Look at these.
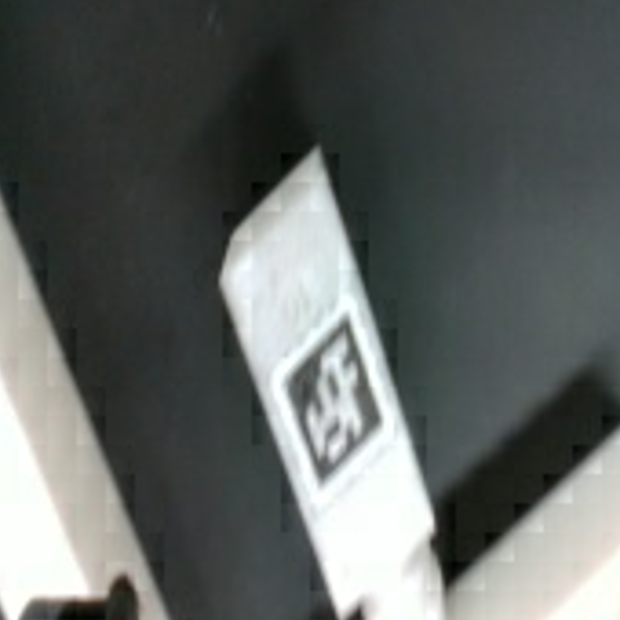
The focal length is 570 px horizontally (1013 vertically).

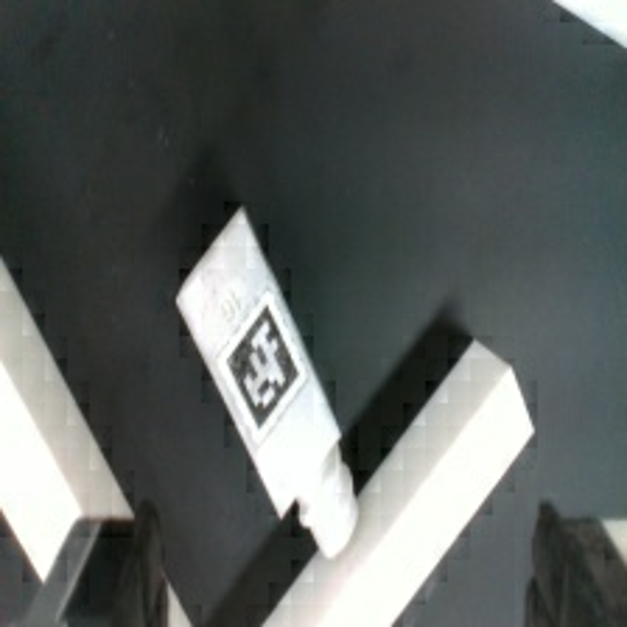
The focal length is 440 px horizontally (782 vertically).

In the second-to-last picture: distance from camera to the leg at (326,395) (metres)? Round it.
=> 0.14 m
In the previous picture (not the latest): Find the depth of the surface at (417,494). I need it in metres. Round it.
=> 0.15 m
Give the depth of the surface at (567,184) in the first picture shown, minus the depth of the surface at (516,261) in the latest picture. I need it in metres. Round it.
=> -0.04 m
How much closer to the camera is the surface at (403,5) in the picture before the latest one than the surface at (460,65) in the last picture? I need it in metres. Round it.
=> 0.04 m
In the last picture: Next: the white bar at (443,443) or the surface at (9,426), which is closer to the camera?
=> the surface at (9,426)
